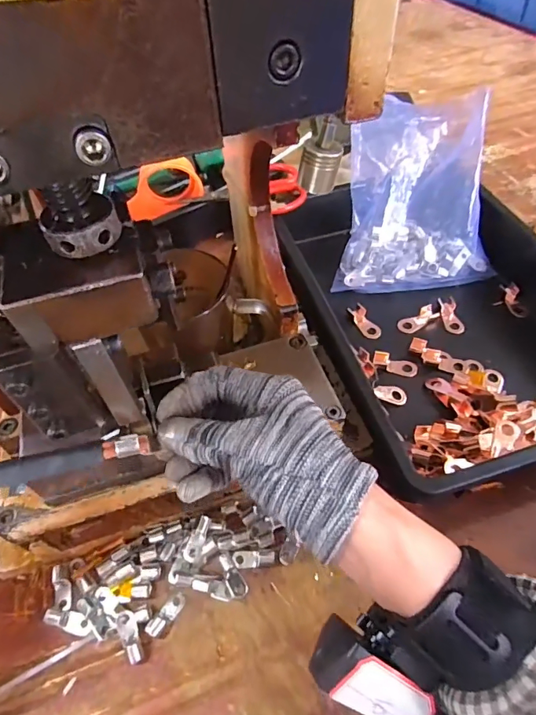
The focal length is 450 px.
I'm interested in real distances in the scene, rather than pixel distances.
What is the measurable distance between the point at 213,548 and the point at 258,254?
0.233 metres

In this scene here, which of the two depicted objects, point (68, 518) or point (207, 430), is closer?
point (207, 430)

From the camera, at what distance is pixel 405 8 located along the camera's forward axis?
114.0cm

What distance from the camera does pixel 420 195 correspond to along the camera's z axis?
51.8 centimetres

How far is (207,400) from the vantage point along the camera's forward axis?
0.861 feet

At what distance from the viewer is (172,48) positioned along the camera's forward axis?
5.20 inches

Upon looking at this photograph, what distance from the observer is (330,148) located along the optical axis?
11.23 inches

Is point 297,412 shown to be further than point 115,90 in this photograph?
Yes

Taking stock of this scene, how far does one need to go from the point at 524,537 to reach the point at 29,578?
0.379 metres

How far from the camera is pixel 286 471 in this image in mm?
213

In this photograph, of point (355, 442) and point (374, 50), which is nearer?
point (374, 50)

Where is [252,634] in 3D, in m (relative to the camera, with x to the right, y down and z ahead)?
(-0.011, 0.192, 0.313)

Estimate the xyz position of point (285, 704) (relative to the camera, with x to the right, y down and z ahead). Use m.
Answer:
(0.011, 0.221, 0.288)

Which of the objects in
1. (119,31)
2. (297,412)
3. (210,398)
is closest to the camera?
(119,31)

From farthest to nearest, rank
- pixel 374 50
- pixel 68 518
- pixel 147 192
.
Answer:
pixel 147 192 → pixel 68 518 → pixel 374 50

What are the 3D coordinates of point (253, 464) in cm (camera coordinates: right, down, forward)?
(-0.7, 5.1, 21.6)

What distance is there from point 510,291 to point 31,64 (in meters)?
0.487

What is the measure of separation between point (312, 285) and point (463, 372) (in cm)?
16.4

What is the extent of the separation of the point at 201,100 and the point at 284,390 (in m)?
0.144

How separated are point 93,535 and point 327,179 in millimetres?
309

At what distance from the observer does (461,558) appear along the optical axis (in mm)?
211

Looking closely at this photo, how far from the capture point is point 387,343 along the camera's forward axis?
0.456 m

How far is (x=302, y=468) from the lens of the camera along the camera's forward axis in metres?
0.213
